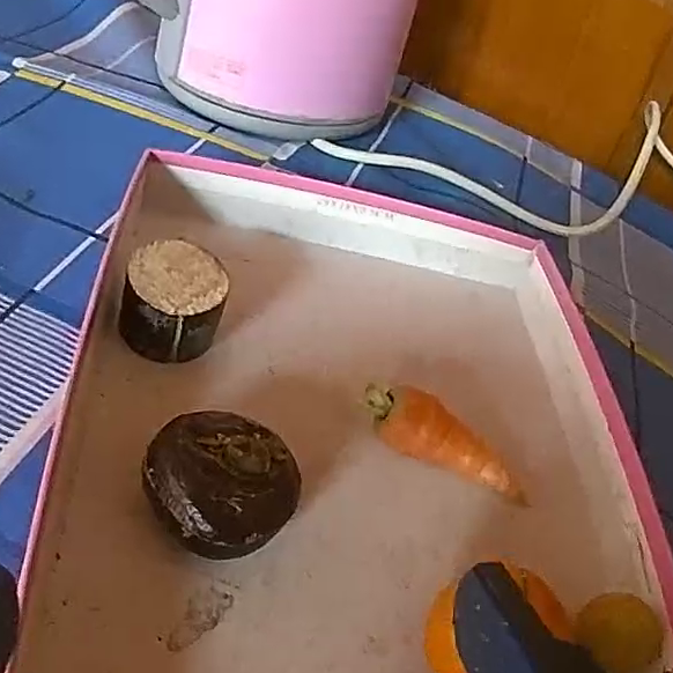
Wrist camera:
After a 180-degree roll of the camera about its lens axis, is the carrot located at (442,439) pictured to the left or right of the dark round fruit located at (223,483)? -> left
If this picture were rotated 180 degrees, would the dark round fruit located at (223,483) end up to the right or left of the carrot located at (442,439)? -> right
